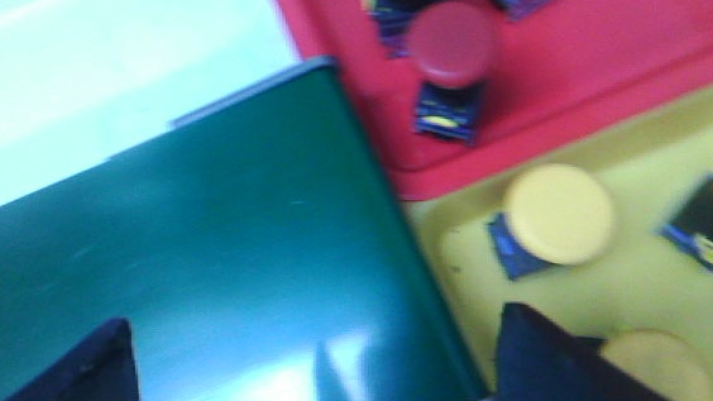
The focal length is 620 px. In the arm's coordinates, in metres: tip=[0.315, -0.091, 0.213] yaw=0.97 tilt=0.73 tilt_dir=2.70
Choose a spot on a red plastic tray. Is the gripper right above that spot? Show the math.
Red plastic tray: pixel (626, 44)
Going straight down, the gripper lands at: (374, 390)
Error right in the picture ≈ 0.135 m
Error up in the picture ≈ 0.170 m
Picture right, in the arm's axes = (cos(yaw), sin(yaw)) = (cos(0.97), sin(0.97)) = (0.565, 0.825)
Picture up, in the arm's axes = (-sin(yaw), cos(yaw)) = (-0.825, 0.565)
Move = error right × picture right + error up × picture up = 0.135 × (0.565, 0.825) + 0.170 × (-0.825, 0.565) = (-0.064, 0.207) m
Target = tip + move = (0.315, -0.091) + (-0.064, 0.207) = (0.251, 0.116) m
Distance to move = √((-0.064)² + 0.207²) = 0.217 m
Lined up (within 0.02 m)? 0.217 ≥ 0.02, so no
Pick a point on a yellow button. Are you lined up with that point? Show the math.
Yellow button: pixel (559, 210)
Going straight down, the gripper lands at: (374, 390)
Error right in the picture ≈ 0.073 m
Error up in the picture ≈ 0.062 m
Picture right, in the arm's axes = (cos(yaw), sin(yaw)) = (cos(0.97), sin(0.97)) = (0.565, 0.825)
Picture up, in the arm's axes = (-sin(yaw), cos(yaw)) = (-0.825, 0.565)
Move = error right × picture right + error up × picture up = 0.073 × (0.565, 0.825) + 0.062 × (-0.825, 0.565) = (-0.010, 0.095) m
Target = tip + move = (0.315, -0.091) + (-0.010, 0.095) = (0.305, 0.004) m
Distance to move = √((-0.010)² + 0.095²) = 0.096 m
Lined up (within 0.02 m)? 0.096 ≥ 0.02, so no
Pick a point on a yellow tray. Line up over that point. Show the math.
Yellow tray: pixel (651, 158)
Going straight down, the gripper lands at: (374, 390)
Error right in the picture ≈ 0.137 m
Error up in the picture ≈ 0.108 m
Picture right, in the arm's axes = (cos(yaw), sin(yaw)) = (cos(0.97), sin(0.97)) = (0.565, 0.825)
Picture up, in the arm's axes = (-sin(yaw), cos(yaw)) = (-0.825, 0.565)
Move = error right × picture right + error up × picture up = 0.137 × (0.565, 0.825) + 0.108 × (-0.825, 0.565) = (-0.012, 0.174) m
Target = tip + move = (0.315, -0.091) + (-0.012, 0.174) = (0.303, 0.083) m
Distance to move = √((-0.012)² + 0.174²) = 0.174 m
Already lined up (within 0.02 m)? 0.174 ≥ 0.02, so no
